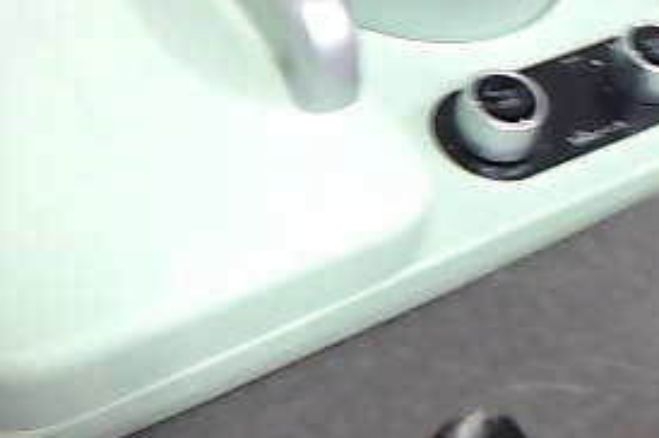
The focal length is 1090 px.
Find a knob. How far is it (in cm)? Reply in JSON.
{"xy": [499, 109], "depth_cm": 41.9}
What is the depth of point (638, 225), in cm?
49.9
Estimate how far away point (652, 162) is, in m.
0.449
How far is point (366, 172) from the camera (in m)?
0.360
